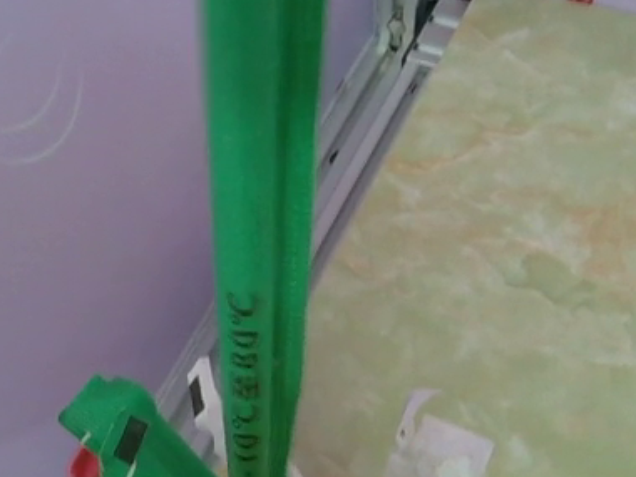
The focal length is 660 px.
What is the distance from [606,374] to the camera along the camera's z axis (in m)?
0.35

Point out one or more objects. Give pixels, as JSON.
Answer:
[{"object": "long flat green plastic stick", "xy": [261, 131]}]

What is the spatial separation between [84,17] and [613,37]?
1.192 feet

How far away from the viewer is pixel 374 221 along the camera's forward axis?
0.41m

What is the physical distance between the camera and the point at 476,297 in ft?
1.24

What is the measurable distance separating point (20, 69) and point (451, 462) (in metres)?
0.27

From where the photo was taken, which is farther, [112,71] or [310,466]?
[310,466]

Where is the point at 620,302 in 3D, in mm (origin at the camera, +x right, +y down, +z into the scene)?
(161, 35, 370)

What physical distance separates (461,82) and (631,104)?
0.10m

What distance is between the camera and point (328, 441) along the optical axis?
0.34 m

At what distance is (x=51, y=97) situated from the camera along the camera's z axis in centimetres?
23.8

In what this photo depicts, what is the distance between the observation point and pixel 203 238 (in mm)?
392

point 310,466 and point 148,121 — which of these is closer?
point 148,121

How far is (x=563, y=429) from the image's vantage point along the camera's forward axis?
33.8cm

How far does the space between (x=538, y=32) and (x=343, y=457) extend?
0.32 metres

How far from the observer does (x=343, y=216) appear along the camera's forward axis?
421mm

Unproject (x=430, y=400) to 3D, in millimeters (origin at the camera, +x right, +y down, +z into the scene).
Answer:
(59, 85, 349)

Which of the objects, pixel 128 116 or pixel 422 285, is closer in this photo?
pixel 128 116
